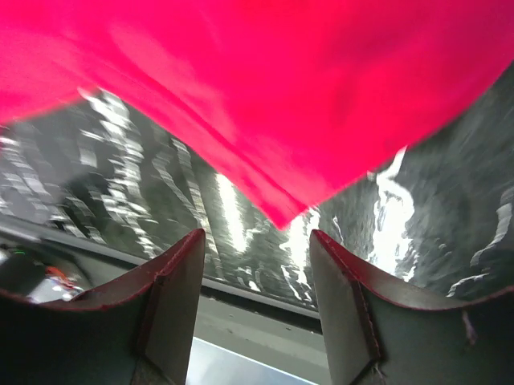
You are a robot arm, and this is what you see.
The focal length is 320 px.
Operator: How far ahead, along the approach direction, is the cloth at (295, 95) from the gripper fingers?
Robot: Approx. 5.0 cm
Operator: How far across, left or right, is the cloth from the jaws?
Robot: Right: 1.8 cm
